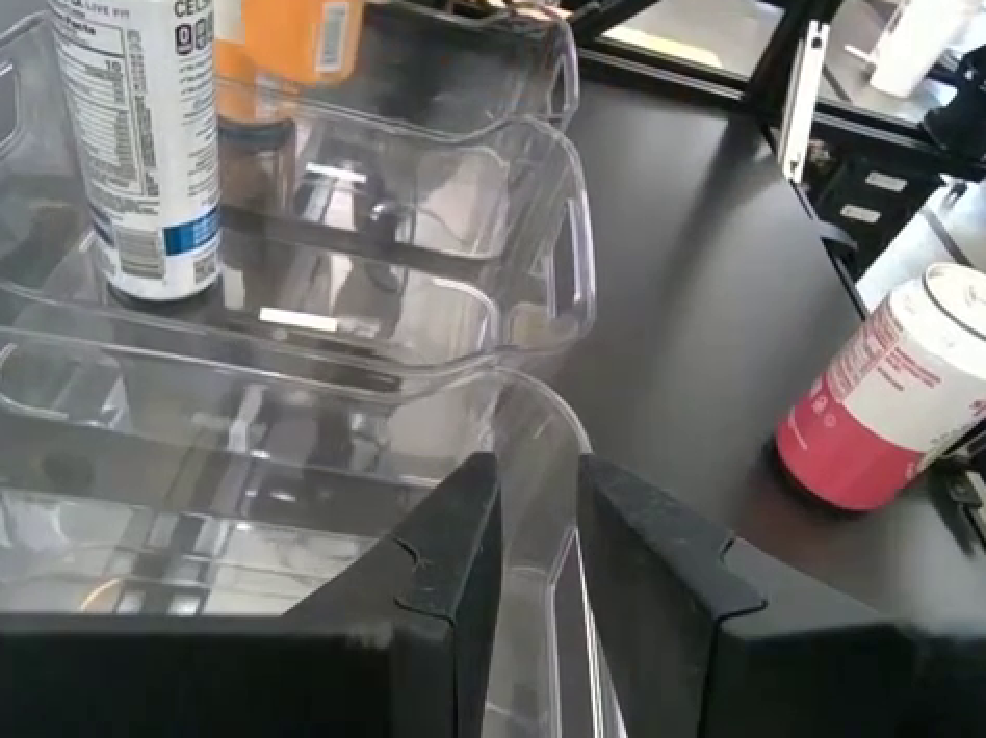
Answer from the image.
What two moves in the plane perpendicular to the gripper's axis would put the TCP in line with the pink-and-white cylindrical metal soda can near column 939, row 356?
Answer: Right: 0.178 metres, down: 0.033 metres
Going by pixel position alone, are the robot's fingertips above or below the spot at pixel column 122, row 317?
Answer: Below
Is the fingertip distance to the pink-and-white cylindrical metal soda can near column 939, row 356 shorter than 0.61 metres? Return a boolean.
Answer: True
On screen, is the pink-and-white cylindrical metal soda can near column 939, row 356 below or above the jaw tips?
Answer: Above
